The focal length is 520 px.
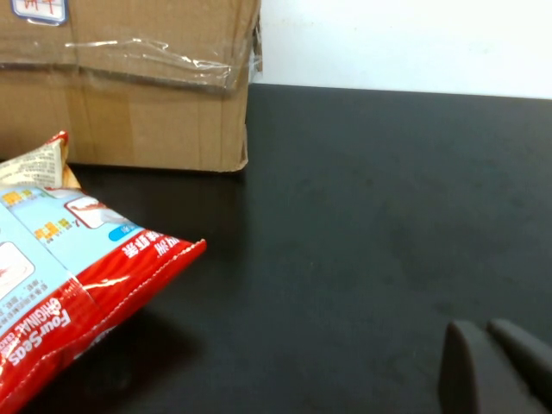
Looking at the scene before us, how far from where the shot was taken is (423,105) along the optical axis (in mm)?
597

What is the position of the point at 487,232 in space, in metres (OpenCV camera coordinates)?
(0.181, 0.012, 0.448)

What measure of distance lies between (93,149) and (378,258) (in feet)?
0.841

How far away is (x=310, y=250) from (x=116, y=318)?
0.165m

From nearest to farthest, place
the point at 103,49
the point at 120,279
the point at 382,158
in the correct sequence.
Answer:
the point at 120,279 → the point at 103,49 → the point at 382,158

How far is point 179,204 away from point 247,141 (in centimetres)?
11.3

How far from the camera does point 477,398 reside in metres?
0.087

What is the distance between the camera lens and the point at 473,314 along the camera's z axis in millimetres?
379

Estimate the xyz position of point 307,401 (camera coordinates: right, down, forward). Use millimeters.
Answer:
(20, 111, 317)

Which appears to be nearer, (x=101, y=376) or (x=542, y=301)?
(x=101, y=376)

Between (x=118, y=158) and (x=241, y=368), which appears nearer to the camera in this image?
(x=241, y=368)

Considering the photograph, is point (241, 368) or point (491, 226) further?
point (491, 226)

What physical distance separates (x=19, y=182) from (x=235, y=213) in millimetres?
161

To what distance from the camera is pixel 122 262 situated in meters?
0.311

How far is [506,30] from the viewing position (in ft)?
1.925

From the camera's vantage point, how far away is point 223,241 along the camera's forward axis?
0.408 metres

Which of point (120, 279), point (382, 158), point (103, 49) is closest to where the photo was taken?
point (120, 279)

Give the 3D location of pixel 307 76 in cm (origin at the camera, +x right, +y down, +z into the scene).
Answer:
(3.9, -16.8, 61.9)

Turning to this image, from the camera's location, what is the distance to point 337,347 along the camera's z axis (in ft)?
1.141

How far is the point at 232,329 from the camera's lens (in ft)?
1.148

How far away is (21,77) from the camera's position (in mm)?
401

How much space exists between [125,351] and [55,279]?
66 millimetres

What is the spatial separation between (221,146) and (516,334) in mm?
372
